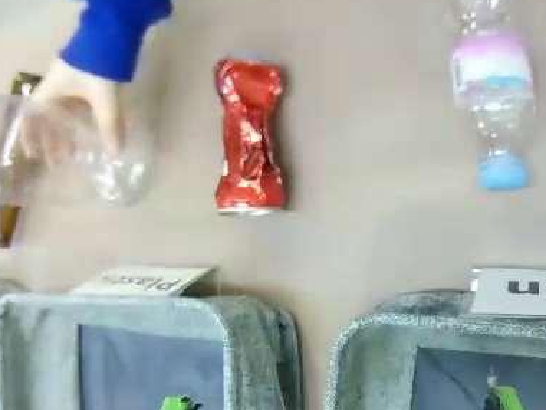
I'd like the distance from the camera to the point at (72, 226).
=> 20.7 inches
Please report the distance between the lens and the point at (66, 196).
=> 16.8 inches
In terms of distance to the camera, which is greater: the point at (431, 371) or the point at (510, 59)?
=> the point at (431, 371)
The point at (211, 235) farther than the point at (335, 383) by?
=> 5.9 inches
